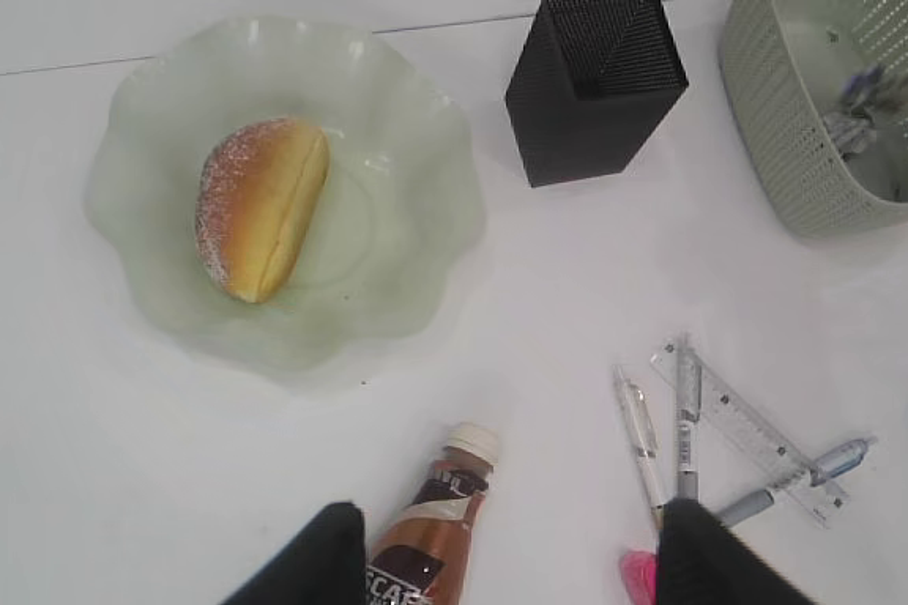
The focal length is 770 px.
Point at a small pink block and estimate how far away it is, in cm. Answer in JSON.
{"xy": [636, 563], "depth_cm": 46.6}
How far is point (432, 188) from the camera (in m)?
0.489
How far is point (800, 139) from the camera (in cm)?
50.6
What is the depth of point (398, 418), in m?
0.477
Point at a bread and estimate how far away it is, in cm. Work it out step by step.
Position in the image: (265, 174)
Opposite edges: (223, 288), (284, 119)
Size in pixels = sqrt((284 - 223)^2 + (288 - 119)^2) = 180 px
Physical size: about 10.5 cm
Depth = focal length * physical size / size in pixels = 770 * 10.5 / 180 = 44.9 cm
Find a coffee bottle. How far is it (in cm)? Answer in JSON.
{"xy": [415, 567], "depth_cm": 40.9}
